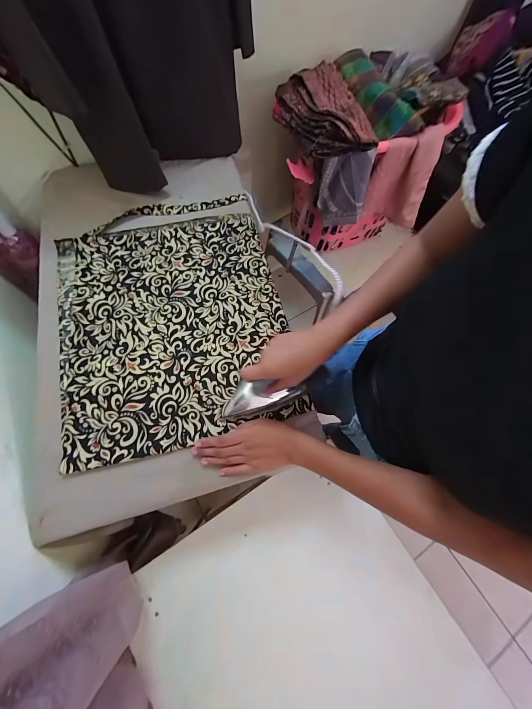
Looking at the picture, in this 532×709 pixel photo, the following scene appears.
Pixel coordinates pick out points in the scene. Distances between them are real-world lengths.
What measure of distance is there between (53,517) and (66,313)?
0.351 meters

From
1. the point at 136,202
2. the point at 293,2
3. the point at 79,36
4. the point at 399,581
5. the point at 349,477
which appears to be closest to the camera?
the point at 349,477

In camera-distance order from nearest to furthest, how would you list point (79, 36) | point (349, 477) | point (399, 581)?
point (349, 477) < point (79, 36) < point (399, 581)

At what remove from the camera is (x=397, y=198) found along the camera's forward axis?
32.02 inches

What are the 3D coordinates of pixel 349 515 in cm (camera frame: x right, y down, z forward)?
(18.7, 36.2, 60.1)

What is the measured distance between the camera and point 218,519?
559 mm

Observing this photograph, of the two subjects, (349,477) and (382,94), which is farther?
(382,94)

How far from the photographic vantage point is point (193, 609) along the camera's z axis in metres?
0.497

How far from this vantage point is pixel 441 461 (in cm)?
33.8

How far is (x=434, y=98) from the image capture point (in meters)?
0.642

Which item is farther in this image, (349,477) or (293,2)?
(293,2)

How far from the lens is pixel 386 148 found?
2.218ft

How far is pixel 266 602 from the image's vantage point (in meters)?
0.512

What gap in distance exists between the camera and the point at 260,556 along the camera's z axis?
563 mm

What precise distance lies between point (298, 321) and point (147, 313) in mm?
1058

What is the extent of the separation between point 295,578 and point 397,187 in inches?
40.65

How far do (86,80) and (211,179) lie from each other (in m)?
0.312

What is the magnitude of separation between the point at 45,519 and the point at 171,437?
20.6cm

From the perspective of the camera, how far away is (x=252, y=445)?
0.421 metres

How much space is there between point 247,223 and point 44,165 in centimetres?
49.2

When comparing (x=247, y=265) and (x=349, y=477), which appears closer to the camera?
(x=349, y=477)

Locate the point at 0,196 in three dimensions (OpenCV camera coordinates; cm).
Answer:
(-62.1, -36.9, 62.2)

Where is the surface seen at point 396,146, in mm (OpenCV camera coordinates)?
(332, -529, 677)
